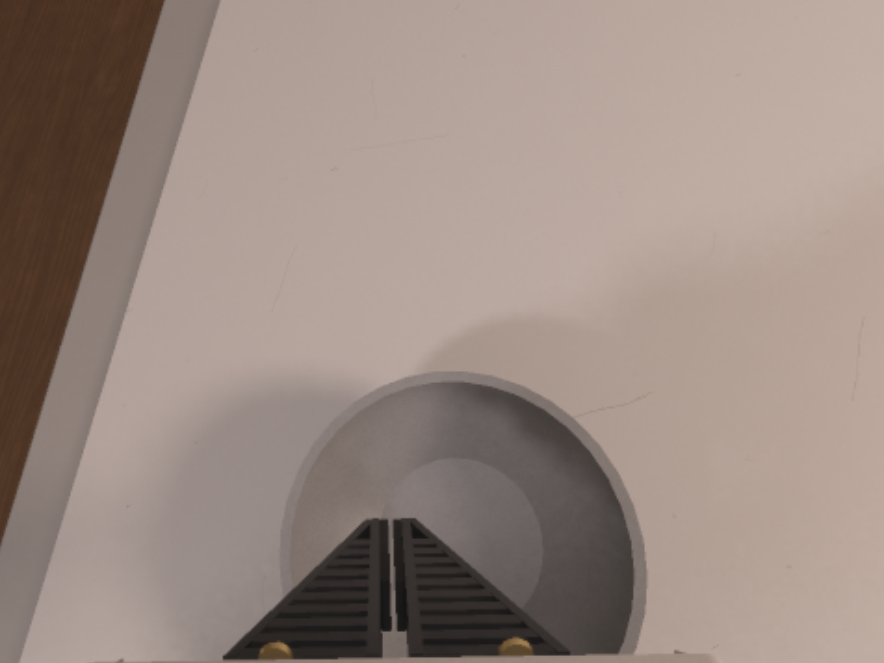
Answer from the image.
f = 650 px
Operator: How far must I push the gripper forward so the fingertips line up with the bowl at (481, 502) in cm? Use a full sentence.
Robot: The bowl lies ahead of the gripper tips, along the gripper axis, by 5.3cm.
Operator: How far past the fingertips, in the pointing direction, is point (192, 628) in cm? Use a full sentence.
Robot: The axial distance from the jaws to point (192, 628) is 5.1cm.
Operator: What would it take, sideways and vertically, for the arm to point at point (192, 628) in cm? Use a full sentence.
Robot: To center point (192, 628) on the tool axis, the gripper moves 6.2cm to the left and 6.3cm down.
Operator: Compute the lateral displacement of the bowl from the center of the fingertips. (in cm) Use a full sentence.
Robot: With respect to the gripper tips, the lateral displacement of the bowl is 2.9cm to the right.
